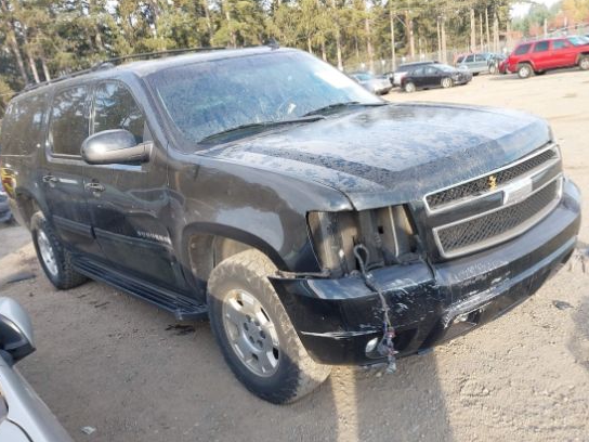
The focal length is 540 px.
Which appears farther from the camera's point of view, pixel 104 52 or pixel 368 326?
pixel 104 52

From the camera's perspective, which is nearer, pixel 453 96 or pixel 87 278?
pixel 87 278

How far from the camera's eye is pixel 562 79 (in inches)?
915

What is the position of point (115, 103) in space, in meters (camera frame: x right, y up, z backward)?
(-1.22, 0.80, -3.72)

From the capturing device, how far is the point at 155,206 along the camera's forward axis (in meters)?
3.34

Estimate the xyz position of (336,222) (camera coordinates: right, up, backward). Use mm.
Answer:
(185, -8, -2406)

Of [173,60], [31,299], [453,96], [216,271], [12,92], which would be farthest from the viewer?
[12,92]

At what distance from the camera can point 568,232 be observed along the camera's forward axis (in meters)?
3.05

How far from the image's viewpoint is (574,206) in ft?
10.6

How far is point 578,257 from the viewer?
439cm

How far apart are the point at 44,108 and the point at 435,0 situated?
57.7 m

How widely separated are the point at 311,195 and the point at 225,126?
1.20 metres

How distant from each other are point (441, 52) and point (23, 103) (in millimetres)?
55761

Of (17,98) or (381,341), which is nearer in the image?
(381,341)

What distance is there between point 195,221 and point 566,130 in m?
9.47

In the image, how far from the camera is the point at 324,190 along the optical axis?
2.35 m

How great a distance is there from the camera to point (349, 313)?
2358mm

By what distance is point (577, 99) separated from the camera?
15290mm

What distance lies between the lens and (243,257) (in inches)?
112

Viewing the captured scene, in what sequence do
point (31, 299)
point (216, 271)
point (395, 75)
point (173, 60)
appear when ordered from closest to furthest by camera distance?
point (216, 271) < point (173, 60) < point (31, 299) < point (395, 75)

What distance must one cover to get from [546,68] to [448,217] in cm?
2864

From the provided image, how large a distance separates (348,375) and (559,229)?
146 cm

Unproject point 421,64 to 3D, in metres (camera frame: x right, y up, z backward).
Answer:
(7.25, 8.91, -31.08)
